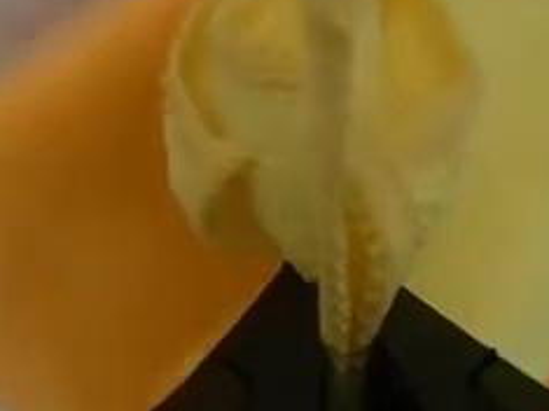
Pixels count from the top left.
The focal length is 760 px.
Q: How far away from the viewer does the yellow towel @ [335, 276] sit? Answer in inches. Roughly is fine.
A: approx. 4 in
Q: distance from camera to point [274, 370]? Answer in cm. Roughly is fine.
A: approx. 7 cm
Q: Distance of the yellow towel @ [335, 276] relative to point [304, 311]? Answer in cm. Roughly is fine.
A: approx. 1 cm
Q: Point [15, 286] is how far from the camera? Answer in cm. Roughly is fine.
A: approx. 15 cm
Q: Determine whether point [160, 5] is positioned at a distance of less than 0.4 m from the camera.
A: yes
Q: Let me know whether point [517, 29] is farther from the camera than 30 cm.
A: no
